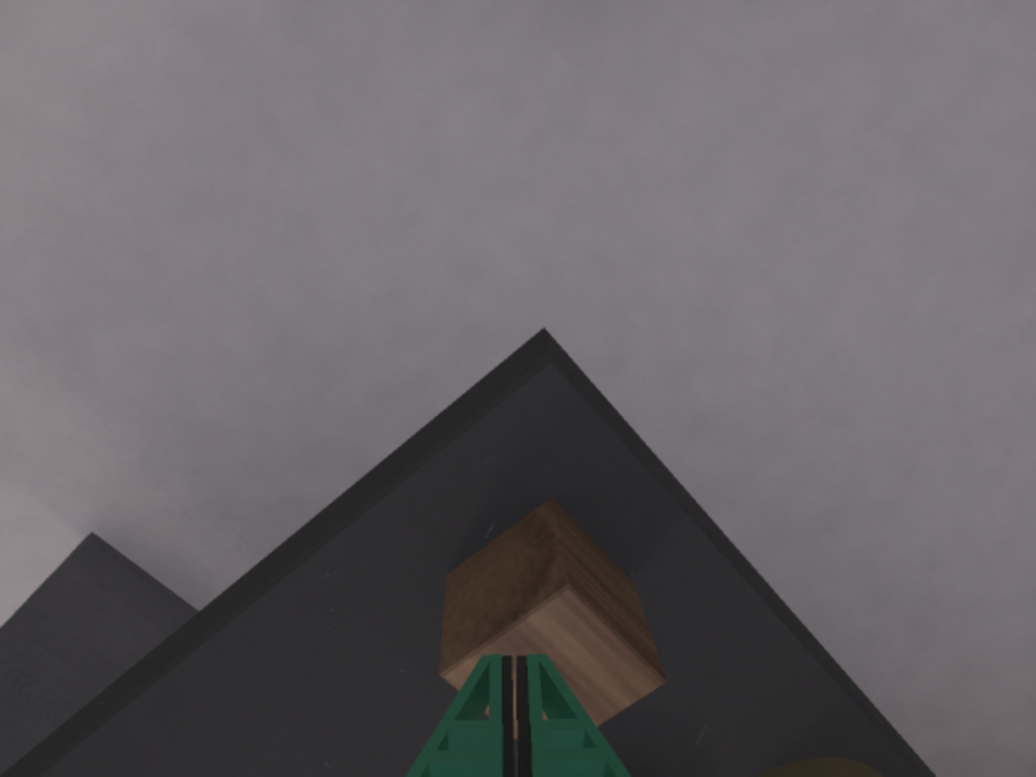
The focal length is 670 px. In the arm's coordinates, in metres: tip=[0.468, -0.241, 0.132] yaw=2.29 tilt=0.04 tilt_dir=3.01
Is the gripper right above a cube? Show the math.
Cube: pixel (552, 614)
Spot straight below the gripper: (500, 464)
Offset right in the image: about 0.013 m
Offset up in the image: about -0.021 m
Image right, in the arm's axes = (cos(yaw), sin(yaw)) = (cos(2.29), sin(2.29)) = (-0.659, 0.752)
Image up, in the arm's axes = (-sin(yaw), cos(yaw)) = (-0.752, -0.659)
Move = offset right * image right + offset up * image up = 0.013 * (-0.659, 0.752) + (-0.021) * (-0.752, -0.659) = (0.007, 0.024) m
Target = tip + move = (0.468, -0.241) + (0.007, 0.024) = (0.475, -0.217) m
Length of the move = sqrt(0.007^2 + 0.024^2) = 0.025 m
Lined up (within 0.02 m)? 0.025 >= 0.02, so no
